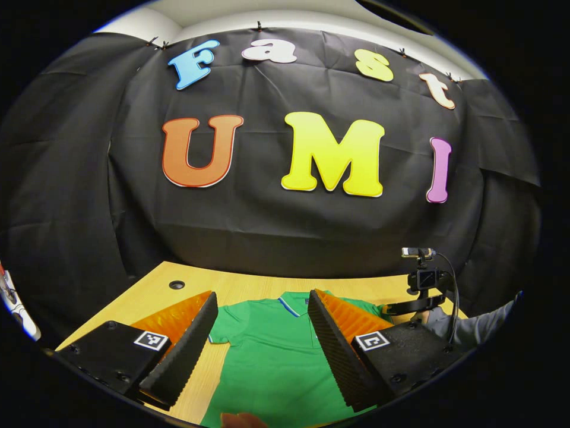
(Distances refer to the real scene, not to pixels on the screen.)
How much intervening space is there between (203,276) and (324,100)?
796 millimetres

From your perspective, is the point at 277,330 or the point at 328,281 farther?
the point at 328,281

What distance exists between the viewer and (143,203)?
542 millimetres

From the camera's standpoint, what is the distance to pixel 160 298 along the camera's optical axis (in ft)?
1.281

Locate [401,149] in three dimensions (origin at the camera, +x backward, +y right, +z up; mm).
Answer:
(-536, 409, 252)

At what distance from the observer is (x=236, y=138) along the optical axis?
55.4 centimetres

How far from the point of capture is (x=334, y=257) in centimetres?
61.7

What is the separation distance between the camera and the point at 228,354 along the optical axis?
0.260 m

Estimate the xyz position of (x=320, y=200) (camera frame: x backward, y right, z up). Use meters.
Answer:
(-0.582, 0.112, 0.049)

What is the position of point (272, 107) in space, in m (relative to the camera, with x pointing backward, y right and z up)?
(-0.542, -0.033, 0.402)

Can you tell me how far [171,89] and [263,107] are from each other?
0.422 metres

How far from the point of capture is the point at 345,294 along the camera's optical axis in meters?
0.512

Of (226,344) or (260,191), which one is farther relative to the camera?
(260,191)

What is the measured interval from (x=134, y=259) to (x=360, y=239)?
88.7 centimetres

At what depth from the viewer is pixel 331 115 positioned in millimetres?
549

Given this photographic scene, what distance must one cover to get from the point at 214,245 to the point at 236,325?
1.076 feet

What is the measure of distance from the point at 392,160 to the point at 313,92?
380mm

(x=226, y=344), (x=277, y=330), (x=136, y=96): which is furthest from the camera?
(x=136, y=96)

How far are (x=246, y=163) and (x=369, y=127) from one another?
0.434 meters

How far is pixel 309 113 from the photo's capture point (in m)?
0.540

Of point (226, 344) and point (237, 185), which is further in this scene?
point (237, 185)

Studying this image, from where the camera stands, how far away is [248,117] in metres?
0.546

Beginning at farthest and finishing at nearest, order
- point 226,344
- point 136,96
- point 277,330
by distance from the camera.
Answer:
point 136,96
point 277,330
point 226,344
